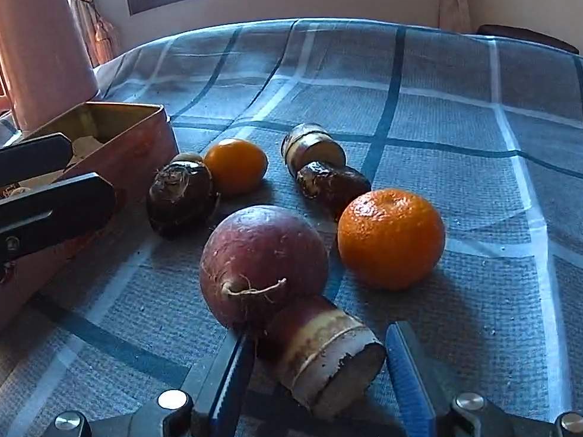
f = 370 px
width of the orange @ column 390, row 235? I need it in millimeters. 46 mm
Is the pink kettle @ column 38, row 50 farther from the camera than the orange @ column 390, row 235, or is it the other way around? the pink kettle
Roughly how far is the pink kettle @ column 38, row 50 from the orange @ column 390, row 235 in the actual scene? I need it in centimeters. 49.5 cm
